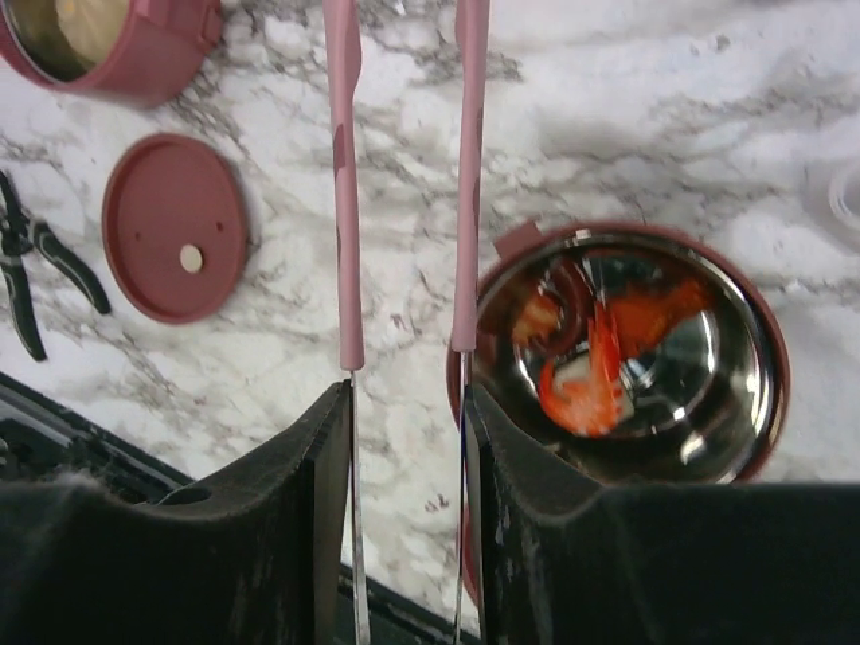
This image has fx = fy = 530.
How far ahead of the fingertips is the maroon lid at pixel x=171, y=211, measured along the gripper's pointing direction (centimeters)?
25.2 cm forward.
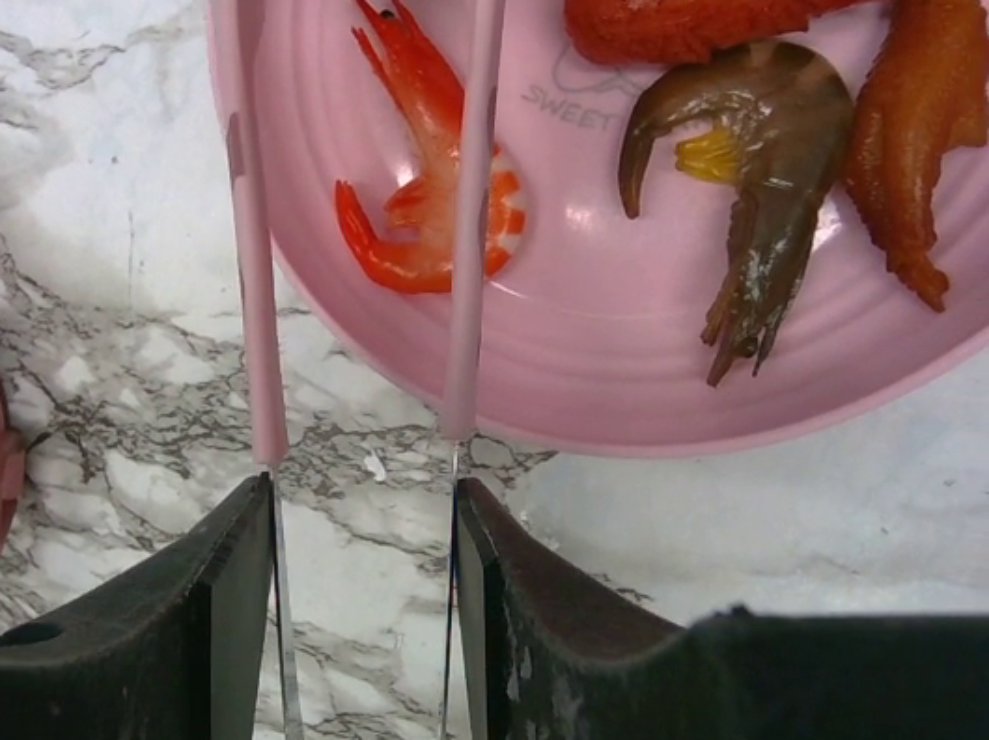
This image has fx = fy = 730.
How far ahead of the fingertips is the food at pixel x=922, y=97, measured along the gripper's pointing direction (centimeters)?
5.2 cm forward.
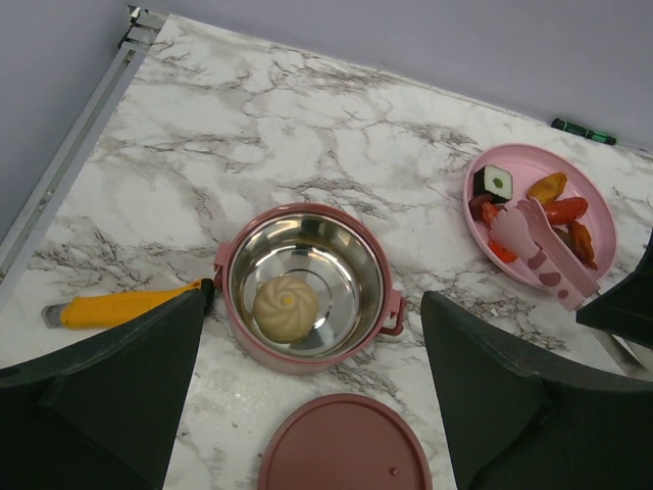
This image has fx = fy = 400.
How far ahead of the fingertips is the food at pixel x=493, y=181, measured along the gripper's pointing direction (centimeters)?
28.3 cm forward.
